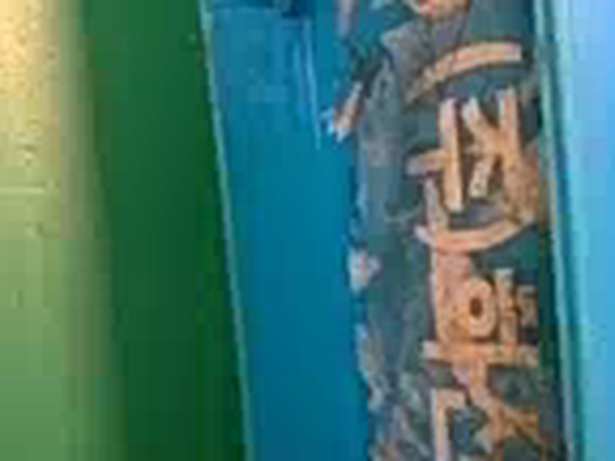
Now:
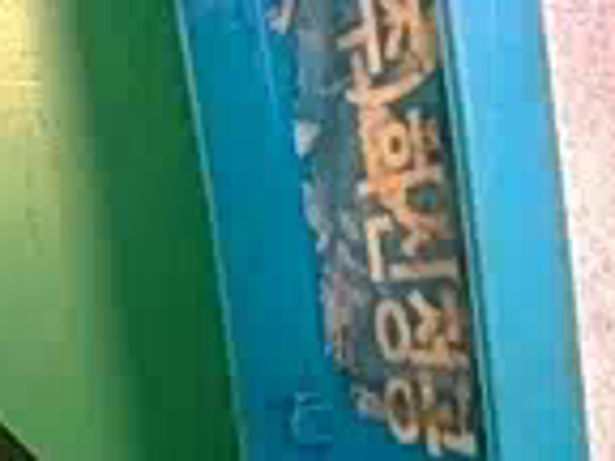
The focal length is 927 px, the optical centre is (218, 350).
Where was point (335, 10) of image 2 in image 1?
[407, 124]
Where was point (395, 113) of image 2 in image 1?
[478, 266]
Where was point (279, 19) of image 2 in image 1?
[338, 122]
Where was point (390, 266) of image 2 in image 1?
[460, 456]
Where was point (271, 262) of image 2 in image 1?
[311, 416]
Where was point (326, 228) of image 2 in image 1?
[382, 384]
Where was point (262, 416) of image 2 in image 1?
out of view
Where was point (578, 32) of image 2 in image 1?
out of view
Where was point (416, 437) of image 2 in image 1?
out of view
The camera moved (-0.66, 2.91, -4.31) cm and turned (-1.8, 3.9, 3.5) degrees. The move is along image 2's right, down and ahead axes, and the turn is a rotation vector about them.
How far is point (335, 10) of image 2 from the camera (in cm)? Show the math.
In image 1: (407, 124)
Lens distortion: small
Corrected for the turn = (407, 124) rotated by (1.8, -3.9, -3.5) degrees = (328, 86)
Shift in y = 86 − 10 = 76 px
Pixels from centre = 86 − 350 = -264 px
Depth = (focal length × move down − pixels from centre × move ahead) ÷ shift = (927 × 2.91 − (-264) × (-4.31)) ÷ 76 = (2697.57 − 1137.84) ÷ 76 = 1559.73 ÷ 76 = 20.5 cm
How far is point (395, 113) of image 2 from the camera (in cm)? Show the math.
In image 1: (478, 266)
Lens distortion: small
Corrected for the turn = (478, 266) rotated by (1.8, -3.9, -3.5) degrees = (406, 225)
Shift in y = 225 − 113 = 112 px
Pixels from centre = 225 − 350 = -125 px
Depth = (focal length × move down − pixels from centre × move ahead) ÷ shift = (927 × 2.91 − (-125) × (-4.31)) ÷ 112 = (2697.57 − 538.75) ÷ 112 = 2158.82 ÷ 112 = 19.3 cm
